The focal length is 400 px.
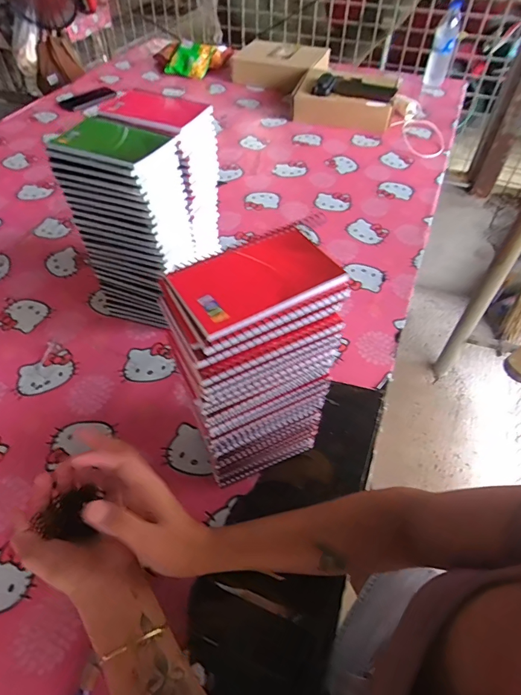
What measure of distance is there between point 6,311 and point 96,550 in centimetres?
51.8

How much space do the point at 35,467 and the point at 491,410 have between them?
175.2 cm

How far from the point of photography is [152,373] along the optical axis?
617 millimetres

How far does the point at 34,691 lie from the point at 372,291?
27.69 inches

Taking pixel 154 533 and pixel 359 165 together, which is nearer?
pixel 154 533

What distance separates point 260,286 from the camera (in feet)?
1.08

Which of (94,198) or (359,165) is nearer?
(94,198)

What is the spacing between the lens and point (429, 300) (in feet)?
7.02

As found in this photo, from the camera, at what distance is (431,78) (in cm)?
148.5

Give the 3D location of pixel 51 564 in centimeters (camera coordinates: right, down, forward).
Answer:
(-18.1, 18.8, 35.0)

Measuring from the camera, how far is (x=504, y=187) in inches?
74.81

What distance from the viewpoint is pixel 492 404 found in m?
1.75

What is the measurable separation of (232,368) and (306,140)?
102.0 cm

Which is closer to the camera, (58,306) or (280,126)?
(58,306)

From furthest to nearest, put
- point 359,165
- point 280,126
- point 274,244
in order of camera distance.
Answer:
point 280,126 > point 359,165 > point 274,244

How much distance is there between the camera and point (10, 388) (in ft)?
1.98

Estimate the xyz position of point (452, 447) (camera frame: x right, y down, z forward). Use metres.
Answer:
(0.754, 0.394, 1.586)

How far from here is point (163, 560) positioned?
1.110 feet

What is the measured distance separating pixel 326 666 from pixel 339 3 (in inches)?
76.04

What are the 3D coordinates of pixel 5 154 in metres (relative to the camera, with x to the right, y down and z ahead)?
(-0.684, -0.517, 1.085)

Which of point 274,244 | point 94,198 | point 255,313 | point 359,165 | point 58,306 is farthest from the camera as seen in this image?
point 359,165

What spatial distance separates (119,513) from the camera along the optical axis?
33.2 centimetres

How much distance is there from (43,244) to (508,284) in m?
2.06
